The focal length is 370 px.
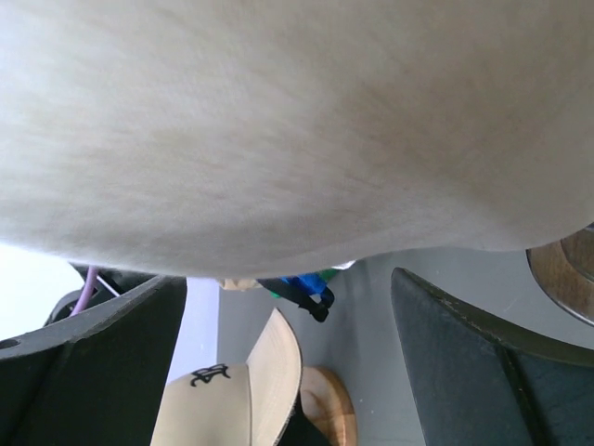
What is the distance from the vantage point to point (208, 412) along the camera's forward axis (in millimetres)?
361

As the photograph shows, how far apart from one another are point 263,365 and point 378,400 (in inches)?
6.06

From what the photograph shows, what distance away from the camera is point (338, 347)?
0.508 m

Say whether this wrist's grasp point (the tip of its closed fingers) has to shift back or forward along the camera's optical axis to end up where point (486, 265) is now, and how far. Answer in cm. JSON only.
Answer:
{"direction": "forward", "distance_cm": 21.1}

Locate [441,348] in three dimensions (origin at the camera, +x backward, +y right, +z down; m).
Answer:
(-0.099, 0.040, 0.034)

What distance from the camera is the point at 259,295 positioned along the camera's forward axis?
72.0 centimetres

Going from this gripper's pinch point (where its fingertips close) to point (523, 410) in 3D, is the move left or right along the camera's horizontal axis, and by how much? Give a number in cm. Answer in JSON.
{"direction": "right", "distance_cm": 4.4}

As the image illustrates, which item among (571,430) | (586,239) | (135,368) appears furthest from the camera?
(586,239)

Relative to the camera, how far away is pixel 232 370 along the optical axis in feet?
1.319

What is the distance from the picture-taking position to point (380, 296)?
46.4cm

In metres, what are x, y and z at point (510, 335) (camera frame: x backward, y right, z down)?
(-0.081, 0.048, 0.025)

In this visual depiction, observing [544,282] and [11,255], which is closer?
[544,282]

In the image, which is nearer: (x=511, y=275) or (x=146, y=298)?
(x=146, y=298)

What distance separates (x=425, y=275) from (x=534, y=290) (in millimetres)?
115

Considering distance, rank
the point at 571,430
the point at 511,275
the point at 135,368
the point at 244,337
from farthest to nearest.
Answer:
the point at 244,337
the point at 511,275
the point at 135,368
the point at 571,430

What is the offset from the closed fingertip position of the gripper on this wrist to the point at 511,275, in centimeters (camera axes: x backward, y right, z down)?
(-18.9, 20.5, 2.6)

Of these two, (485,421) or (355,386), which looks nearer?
(485,421)

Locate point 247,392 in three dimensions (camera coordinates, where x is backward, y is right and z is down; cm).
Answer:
(-37.7, -5.2, 17.3)

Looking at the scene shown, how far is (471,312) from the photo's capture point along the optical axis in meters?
0.097

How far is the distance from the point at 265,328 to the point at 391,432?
0.184 meters

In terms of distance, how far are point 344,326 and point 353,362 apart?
0.050 metres

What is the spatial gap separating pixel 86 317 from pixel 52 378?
0.028 metres

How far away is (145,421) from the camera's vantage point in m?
0.109

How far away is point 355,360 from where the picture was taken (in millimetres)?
475

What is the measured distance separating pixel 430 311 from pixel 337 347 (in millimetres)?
428

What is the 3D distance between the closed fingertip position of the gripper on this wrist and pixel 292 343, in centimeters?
24.4

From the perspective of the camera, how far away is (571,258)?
0.282 m
